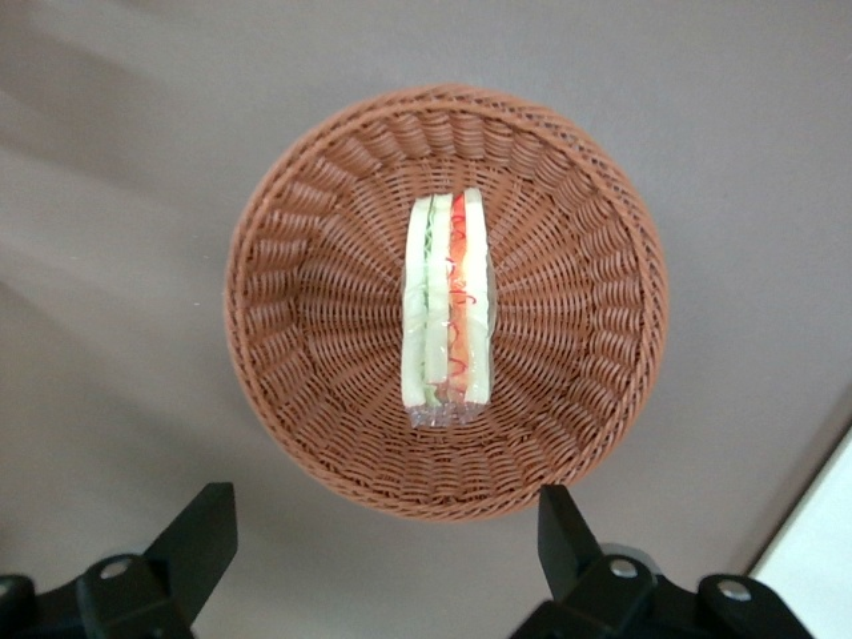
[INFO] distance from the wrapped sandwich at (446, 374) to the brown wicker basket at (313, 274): 6.2 inches
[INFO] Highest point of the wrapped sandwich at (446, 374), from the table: 5.2 inches
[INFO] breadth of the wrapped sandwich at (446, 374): 2.1 inches
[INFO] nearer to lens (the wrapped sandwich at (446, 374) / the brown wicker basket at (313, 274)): the wrapped sandwich
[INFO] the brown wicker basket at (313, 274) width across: 11.4 inches
